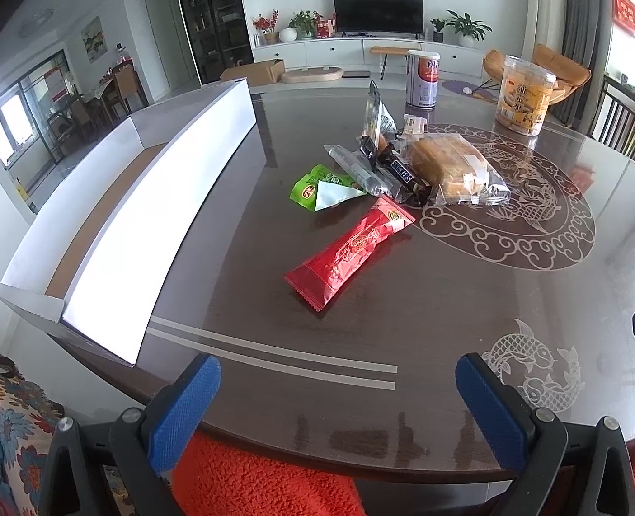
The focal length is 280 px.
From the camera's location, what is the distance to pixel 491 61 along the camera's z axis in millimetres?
1376

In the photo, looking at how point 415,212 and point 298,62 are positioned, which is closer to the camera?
point 415,212

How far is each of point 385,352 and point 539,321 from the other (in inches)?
6.44

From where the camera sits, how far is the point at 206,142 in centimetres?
35.9

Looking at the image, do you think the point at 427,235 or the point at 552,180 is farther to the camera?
the point at 552,180

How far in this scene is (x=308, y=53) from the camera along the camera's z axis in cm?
237.5

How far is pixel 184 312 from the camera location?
266 millimetres

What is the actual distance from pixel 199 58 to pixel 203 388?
152.42 inches

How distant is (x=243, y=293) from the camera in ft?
0.893

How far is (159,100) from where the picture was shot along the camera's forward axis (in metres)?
3.253

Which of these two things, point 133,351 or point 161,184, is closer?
point 133,351

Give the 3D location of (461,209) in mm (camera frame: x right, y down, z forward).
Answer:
(177, -62, 308)

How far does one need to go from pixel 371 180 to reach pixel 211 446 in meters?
0.327

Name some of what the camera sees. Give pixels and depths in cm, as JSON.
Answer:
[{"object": "red packet", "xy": [351, 249], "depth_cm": 25.9}, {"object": "wrapped bread loaf", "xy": [453, 168], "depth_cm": 29.0}, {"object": "purple-and-white can", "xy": [423, 80], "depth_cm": 45.2}, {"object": "dark upright pouch", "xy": [376, 118], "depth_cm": 37.5}, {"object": "long white open box", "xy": [152, 204], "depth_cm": 26.1}, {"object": "orange-red cushion", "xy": [265, 502], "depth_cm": 14.4}]

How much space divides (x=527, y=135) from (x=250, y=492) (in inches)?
28.55

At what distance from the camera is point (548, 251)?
0.252m

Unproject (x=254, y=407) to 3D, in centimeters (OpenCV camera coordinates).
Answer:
(-5.4, 12.0, 20.0)

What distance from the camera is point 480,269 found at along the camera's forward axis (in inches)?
9.92
